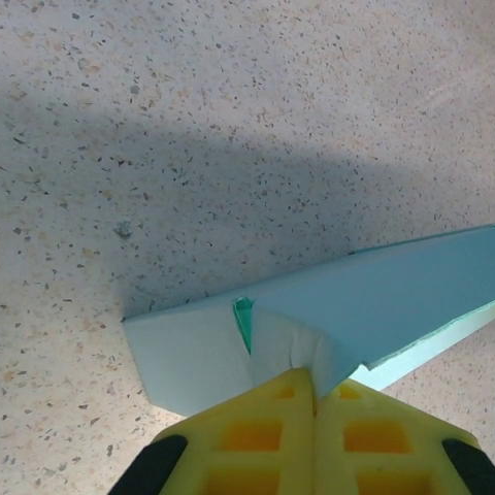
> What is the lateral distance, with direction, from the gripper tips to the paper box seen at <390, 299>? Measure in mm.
Just about 21 millimeters right.
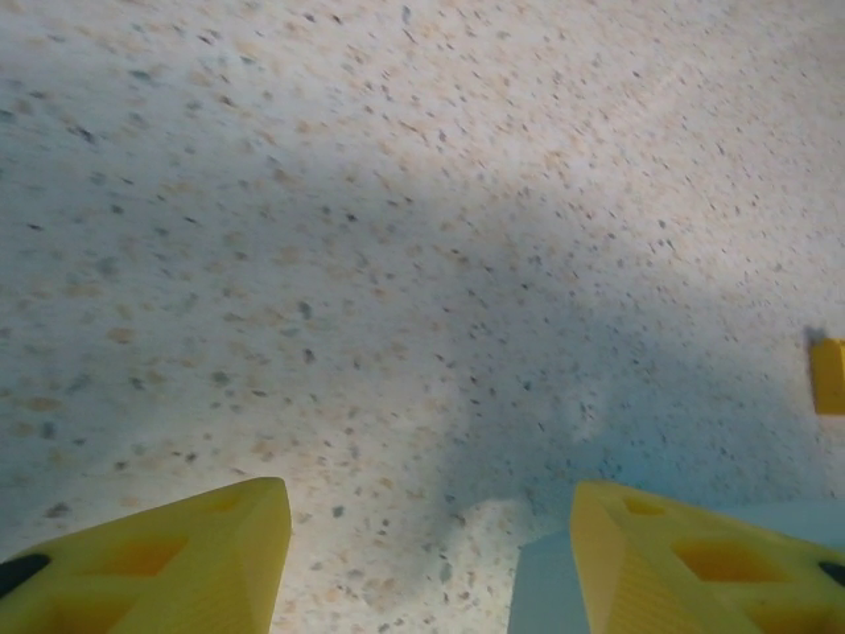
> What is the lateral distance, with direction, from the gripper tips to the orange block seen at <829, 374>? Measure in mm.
Just about 221 millimeters right.
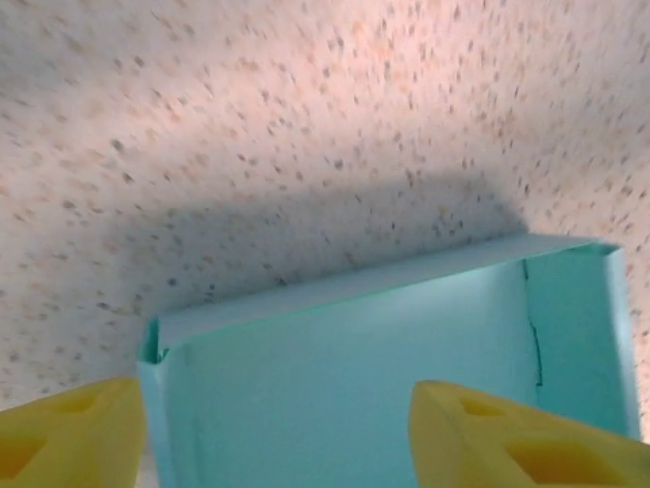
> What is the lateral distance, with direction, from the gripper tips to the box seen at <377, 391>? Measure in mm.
Just about 39 millimeters right.
